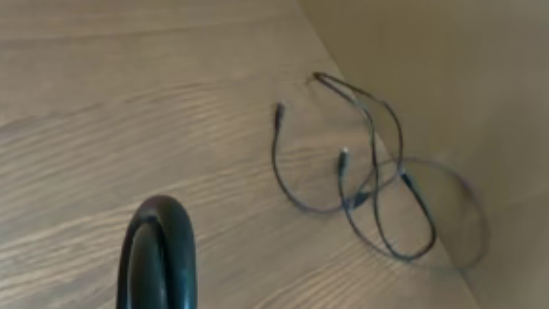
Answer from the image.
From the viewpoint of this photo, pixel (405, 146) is forty-two inches away.
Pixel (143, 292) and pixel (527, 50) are thirty-six inches apart.
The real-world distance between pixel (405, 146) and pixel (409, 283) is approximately nine inches.
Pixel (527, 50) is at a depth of thirty-six inches.
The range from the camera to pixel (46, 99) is twenty-five inches.
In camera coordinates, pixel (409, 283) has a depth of thirty-seven inches.
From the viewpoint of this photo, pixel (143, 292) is four inches away.
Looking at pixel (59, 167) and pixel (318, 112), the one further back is pixel (318, 112).
